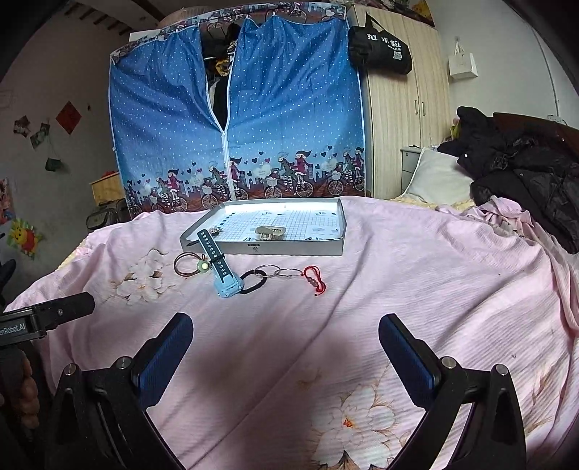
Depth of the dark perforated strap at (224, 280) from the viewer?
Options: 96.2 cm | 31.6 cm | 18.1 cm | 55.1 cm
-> 31.6 cm
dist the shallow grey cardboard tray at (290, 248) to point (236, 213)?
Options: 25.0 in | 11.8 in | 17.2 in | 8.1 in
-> 11.8 in
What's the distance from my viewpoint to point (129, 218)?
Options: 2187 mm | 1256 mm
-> 1256 mm
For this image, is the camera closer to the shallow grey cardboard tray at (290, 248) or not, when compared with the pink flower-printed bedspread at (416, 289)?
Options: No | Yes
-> No
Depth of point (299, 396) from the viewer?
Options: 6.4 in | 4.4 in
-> 6.4 in
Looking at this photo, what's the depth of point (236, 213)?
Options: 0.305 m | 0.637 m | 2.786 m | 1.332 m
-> 0.637 m
